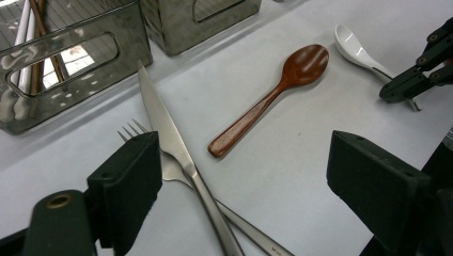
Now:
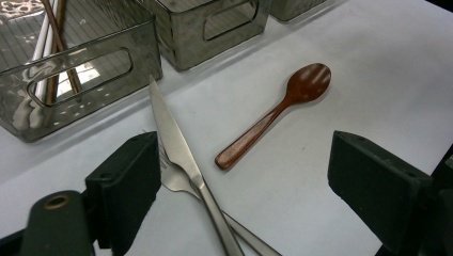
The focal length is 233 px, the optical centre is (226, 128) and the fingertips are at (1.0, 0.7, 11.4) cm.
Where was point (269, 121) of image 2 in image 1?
[264, 106]
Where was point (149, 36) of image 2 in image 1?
[135, 19]
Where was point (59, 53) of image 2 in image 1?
[39, 39]
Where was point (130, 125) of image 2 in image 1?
[121, 114]
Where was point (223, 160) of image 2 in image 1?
[217, 148]
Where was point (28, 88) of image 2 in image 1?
[6, 76]
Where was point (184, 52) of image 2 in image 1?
[174, 36]
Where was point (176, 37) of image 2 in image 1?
[165, 20]
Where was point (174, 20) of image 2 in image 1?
[161, 1]
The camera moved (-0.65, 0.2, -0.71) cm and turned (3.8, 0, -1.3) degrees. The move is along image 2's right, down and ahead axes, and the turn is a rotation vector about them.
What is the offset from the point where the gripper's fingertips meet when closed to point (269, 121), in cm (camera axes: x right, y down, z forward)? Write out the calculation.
Match in image 1: (264, 106)
Lens distortion: small
Corrected for the turn = (264, 106) rotated by (-3.8, 0, 1.3) degrees = (264, 122)
Disparity in x = 264 − 269 = -5 px, too small to triangulate
Estimated depth ≈ 24.4 cm
Right of the camera = (x − centre x) × depth / focal length = (269 − 226) × 24.4 / 233 = 4.5 cm
Down from the camera = (y − centre y) × depth / focal length = (121 − 128) × 24.4 / 233 = -0.7 cm
Offset = (right, down, depth) − fingertips = (4.5, -0.7, 24.4) − (1.0, 0.7, 11.4) = (3.5, -1.4, 13.0) cm
Between the fingers? no
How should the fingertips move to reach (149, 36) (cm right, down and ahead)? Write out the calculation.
Match in image 1: (135, 19)
Lens distortion: small
Corrected for the turn = (135, 19) rotated by (-3.8, 0, 1.3) degrees = (140, 35)
Disparity in x = 140 − 149 = -9 px, too small to triangulate
Estimated depth ≈ 21.5 cm
Right of the camera = (x − centre x) × depth / focal length = (149 − 226) × 21.5 / 233 = -7.1 cm
Down from the camera = (y − centre y) × depth / focal length = (36 − 128) × 21.5 / 233 = -8.5 cm
Offset = (right, down, depth) − fingertips = (-7.1, -8.5, 21.5) − (1.0, 0.7, 11.4) = (-8.1, -9.2, 10.1) cm
Between the fingers? no
